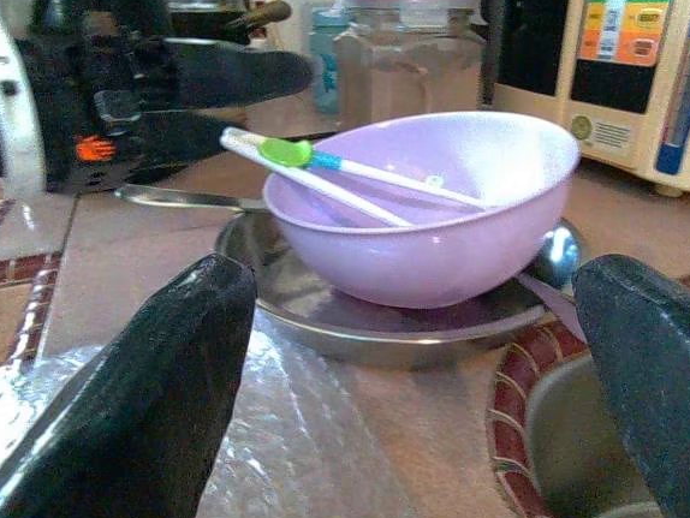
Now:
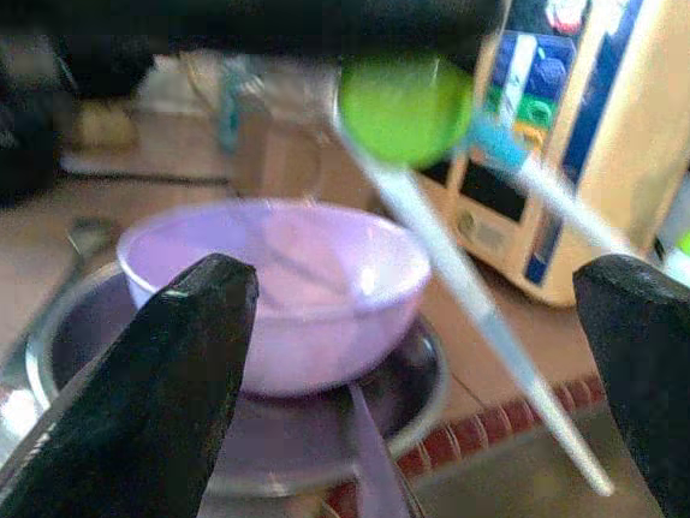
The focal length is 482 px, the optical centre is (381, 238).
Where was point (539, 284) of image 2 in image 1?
[673, 171]
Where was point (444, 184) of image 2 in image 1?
[552, 94]
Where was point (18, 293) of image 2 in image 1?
[190, 238]
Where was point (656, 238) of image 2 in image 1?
out of view
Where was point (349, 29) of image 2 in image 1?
moved
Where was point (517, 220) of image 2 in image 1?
[642, 109]
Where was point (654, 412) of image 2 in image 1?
on the gripper
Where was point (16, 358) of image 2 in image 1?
hidden
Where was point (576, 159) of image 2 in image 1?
out of view
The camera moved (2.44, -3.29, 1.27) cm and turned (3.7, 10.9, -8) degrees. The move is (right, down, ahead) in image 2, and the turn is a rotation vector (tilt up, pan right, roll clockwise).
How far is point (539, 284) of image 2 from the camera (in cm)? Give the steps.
In image 1: (673, 171)
Lens distortion: small
With the camera's turn undone = (673, 171) rotated by (-3.7, -10.9, 8) degrees = (562, 238)
Parallax in y = 238 - 284 = -46 px
Pixels from centre = 238 - 238 = 0 px
Depth = (focal length · move down - pixels from centre · move ahead) / parallax = (482 · (-3.29) - 0 · 1.27) / (-46) = (-1585.78 - 0) / (-46) = -1585.78 / (-46) = 34.5 cm
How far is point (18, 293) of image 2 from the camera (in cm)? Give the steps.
In image 1: (190, 238)
Lens distortion: small
With the camera's turn undone = (190, 238) rotated by (-3.7, -10.9, 8) degrees = (74, 235)
Parallax in y = 235 - 293 = -58 px
Pixels from centre = 235 - 238 = -3 px
Depth = (focal length · move down - pixels from centre · move ahead) / parallax = (482 · (-3.29) - (-3) · 1.27) / (-58) = (-1585.78 - (-3.81)) / (-58) = -1581.97 / (-58) = 27.3 cm
